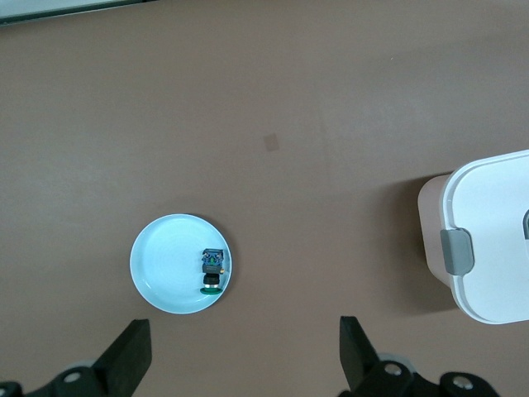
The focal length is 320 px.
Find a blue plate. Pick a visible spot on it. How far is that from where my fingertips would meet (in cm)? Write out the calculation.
Where the fingertips would meet: pixel (247, 323), depth ≈ 16.4 cm
Blue plate: pixel (166, 255), depth ≈ 59.7 cm
Ahead = object depth - fingertip depth = 59.7 - 16.4 = 43.3 cm
Right of the fingertips ≈ -17.7 cm
Down from the fingertips ≈ 3.8 cm
Total distance = sqrt(ahead^2 + right^2 + down^2) = sqrt(43.3^2 + (-17.7)^2 + 3.8^2) = 46.9 cm
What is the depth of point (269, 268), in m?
0.599
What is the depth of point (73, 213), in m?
0.594
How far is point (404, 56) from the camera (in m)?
0.576
